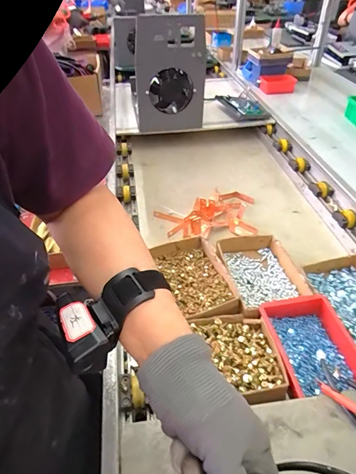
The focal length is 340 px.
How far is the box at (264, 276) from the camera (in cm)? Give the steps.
Edge pixels: (223, 239), (258, 317)
Actual span ≈ 19.5 cm
Apparent span = sqrt((258 - 223)^2 + (317 - 239)^2) = 85 px
Distance = focal length * actual span / apparent span = 340 * 19.5 / 85 = 78.0 cm
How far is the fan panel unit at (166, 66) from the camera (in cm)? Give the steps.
Edge pixels: (170, 13), (170, 131)
Actual span ≈ 39.4 cm
Apparent span = 131 - 13 = 118 px
Distance = focal length * actual span / apparent span = 340 * 39.4 / 118 = 113.5 cm
